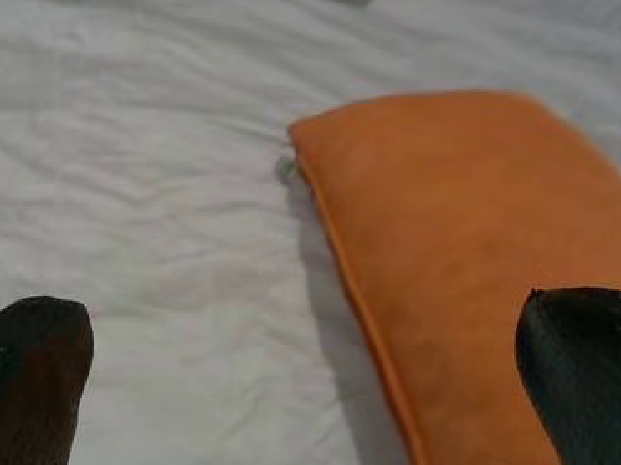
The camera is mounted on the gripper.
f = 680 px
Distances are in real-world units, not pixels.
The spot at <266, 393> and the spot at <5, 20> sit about 644 mm from each other.
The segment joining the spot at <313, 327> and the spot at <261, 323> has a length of 37 mm.
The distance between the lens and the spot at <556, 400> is 93 mm.
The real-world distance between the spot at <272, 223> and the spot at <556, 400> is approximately 482 mm.
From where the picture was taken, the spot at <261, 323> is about 474 mm away.
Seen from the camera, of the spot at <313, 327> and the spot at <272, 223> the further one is the spot at <272, 223>.
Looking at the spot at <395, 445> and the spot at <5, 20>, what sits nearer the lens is the spot at <395, 445>.
